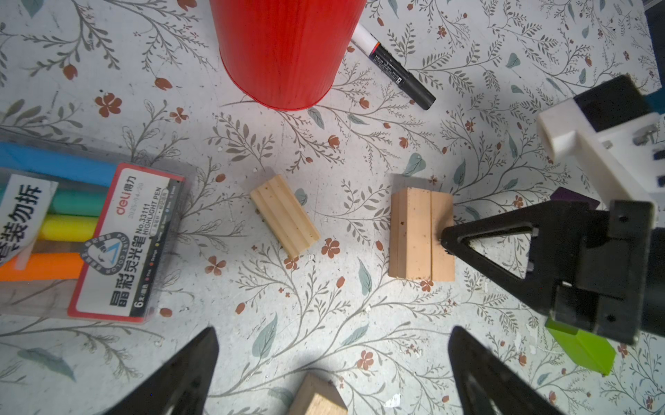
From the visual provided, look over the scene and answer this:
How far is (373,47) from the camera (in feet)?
0.768

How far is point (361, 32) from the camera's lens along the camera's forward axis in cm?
23.1

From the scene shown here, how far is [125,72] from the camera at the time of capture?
0.586 ft

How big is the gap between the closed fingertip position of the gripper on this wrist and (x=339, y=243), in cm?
12.0

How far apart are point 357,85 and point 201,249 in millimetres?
203

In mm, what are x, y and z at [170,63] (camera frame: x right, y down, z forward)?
(-132, -109, 189)

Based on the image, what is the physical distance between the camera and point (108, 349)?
15.5 cm

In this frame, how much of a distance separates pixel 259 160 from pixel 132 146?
90mm

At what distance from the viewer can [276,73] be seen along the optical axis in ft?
0.548

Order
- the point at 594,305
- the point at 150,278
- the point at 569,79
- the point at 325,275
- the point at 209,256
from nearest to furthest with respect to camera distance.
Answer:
the point at 594,305, the point at 150,278, the point at 209,256, the point at 325,275, the point at 569,79

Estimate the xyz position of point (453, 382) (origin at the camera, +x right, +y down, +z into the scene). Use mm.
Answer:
(117, 159, 227)

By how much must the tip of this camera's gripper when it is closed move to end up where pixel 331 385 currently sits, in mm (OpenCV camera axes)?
(-1, 86, 98)

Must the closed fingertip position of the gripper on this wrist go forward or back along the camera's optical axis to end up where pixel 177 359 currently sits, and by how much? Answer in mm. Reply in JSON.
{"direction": "back", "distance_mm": 19}

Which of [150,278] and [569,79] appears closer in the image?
[150,278]

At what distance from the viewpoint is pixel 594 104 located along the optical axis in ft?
0.494

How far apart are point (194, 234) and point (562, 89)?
1.660ft

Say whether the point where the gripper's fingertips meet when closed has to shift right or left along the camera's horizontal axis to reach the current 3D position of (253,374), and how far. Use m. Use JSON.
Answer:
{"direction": "left", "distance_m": 0.060}

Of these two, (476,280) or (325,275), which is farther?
(476,280)

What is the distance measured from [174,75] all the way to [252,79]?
67 millimetres

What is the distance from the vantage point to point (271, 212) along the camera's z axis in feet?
0.604

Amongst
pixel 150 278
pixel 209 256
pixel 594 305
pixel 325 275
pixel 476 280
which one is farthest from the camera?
pixel 476 280

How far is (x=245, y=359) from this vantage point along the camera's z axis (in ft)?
0.584

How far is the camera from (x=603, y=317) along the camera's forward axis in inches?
4.61

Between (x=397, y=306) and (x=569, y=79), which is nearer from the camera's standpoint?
(x=397, y=306)

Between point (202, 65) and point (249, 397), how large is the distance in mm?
250

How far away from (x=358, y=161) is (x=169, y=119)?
0.530 ft

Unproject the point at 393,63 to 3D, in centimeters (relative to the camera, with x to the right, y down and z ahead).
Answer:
(6.1, -13.7, 23.8)
